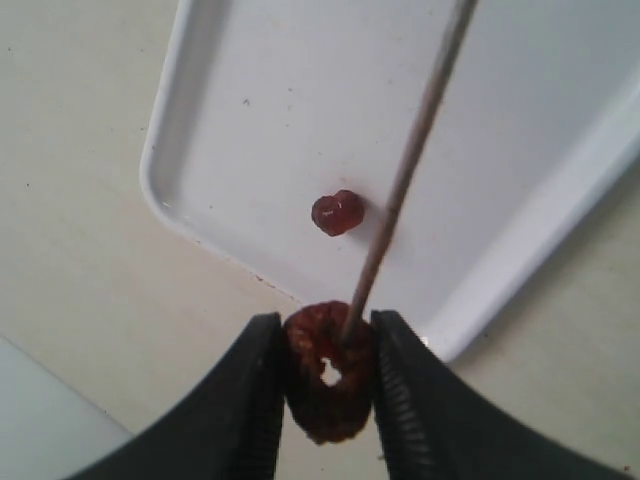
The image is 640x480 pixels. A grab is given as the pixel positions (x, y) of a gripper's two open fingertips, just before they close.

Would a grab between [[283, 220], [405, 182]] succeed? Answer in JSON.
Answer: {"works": true}

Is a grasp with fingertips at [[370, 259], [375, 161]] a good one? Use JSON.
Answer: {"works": false, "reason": "slips"}

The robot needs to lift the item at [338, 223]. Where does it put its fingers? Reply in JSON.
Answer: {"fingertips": [[324, 169], [358, 242]]}

